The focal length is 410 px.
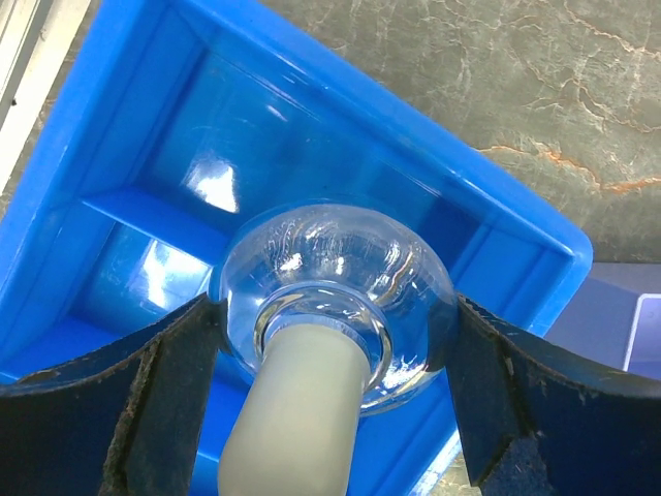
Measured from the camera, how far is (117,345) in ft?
0.313

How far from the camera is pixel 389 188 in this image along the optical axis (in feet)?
0.752

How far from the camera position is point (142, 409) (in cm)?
8.5

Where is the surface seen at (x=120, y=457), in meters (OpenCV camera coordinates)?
(-0.041, 0.040, 0.077)

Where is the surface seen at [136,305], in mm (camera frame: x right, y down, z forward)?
(-113, 31, 227)

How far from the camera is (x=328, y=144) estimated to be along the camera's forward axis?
8.64 inches

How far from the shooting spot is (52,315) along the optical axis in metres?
0.197

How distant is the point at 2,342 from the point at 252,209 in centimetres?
12.2

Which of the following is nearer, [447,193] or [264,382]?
[264,382]

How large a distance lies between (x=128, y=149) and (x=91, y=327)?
0.363ft

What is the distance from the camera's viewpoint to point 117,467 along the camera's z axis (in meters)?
0.076

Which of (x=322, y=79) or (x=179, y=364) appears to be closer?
(x=179, y=364)

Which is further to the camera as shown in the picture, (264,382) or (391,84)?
(391,84)

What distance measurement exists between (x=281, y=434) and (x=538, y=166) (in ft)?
0.737

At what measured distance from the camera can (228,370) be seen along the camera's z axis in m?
0.243

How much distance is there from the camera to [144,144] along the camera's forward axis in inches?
7.59

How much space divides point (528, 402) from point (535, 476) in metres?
0.014
